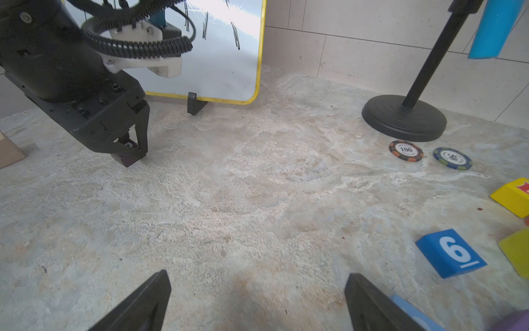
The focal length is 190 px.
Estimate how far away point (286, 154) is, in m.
0.262
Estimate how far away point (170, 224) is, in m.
0.191
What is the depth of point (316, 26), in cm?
42.3
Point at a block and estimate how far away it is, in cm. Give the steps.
Location: (450, 255)
Edges: (433, 267), (465, 242)
Apparent span = √((465 − 433)² + (267 − 242)²) = 41 px
Real span ≈ 3.3 cm
Distance from the camera = focal length × real span ÷ apparent span = 190 × 3.3 ÷ 41 = 15.3 cm
